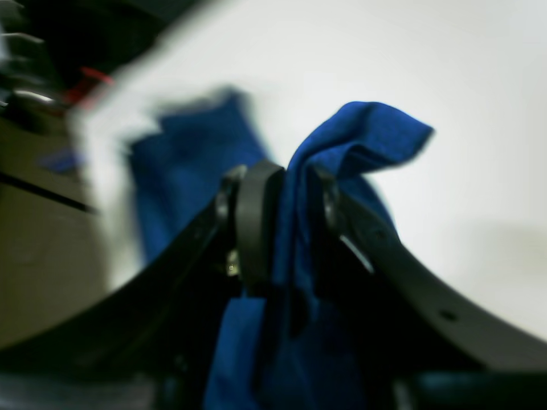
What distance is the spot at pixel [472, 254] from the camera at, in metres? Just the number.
0.168

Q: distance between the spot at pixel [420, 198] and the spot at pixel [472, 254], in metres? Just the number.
0.045

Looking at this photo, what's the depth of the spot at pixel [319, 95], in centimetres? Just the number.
24.6

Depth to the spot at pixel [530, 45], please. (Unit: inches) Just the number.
7.4

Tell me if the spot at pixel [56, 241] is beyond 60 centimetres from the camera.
Yes

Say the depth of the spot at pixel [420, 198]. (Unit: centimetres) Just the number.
19.1

